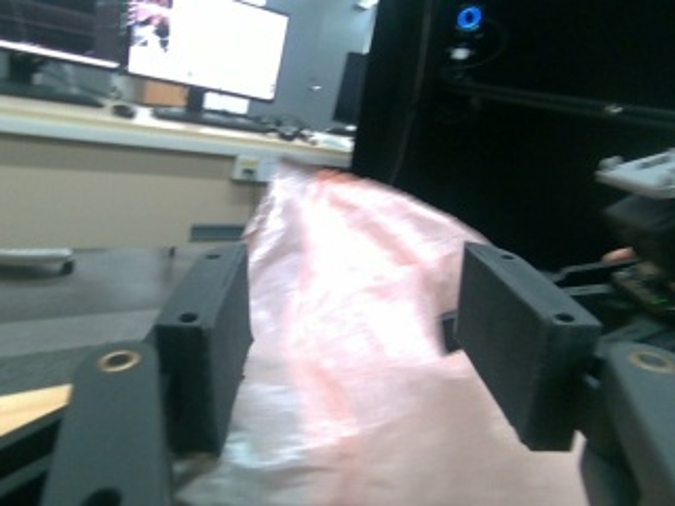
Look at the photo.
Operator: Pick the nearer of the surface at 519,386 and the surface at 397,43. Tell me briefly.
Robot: The surface at 519,386, I think.
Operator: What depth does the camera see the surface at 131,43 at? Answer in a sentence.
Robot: That's 1.58 m.
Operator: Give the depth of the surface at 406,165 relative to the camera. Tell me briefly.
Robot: 1.58 m.
